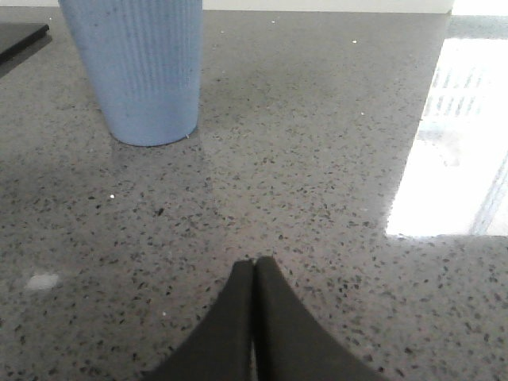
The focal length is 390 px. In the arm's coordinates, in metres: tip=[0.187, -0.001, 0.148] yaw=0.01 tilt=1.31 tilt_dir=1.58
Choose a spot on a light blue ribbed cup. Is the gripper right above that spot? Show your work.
Light blue ribbed cup: at (138, 45)
Going straight down, the gripper lands at: (262, 349)
Offset right in the image ≈ -0.056 m
Offset up in the image ≈ 0.122 m
Image right, in the arm's axes = (cos(yaw), sin(yaw)) = (cos(0.01), sin(0.01)) = (1.000, 0.010)
Image up, in the arm's axes = (-sin(yaw), cos(yaw)) = (-0.010, 1.000)
Move = offset right × image right + offset up × image up = -0.056 × (1.000, 0.010) + 0.122 × (-0.010, 1.000) = (-0.057, 0.121) m
Goal = tip + move = (0.187, -0.001) + (-0.057, 0.121) = (0.130, 0.120) m
Distance to move = √((-0.057)² + 0.121²) = 0.134 m
Lined up (within 0.02 m)? 0.134 ≥ 0.02, so no
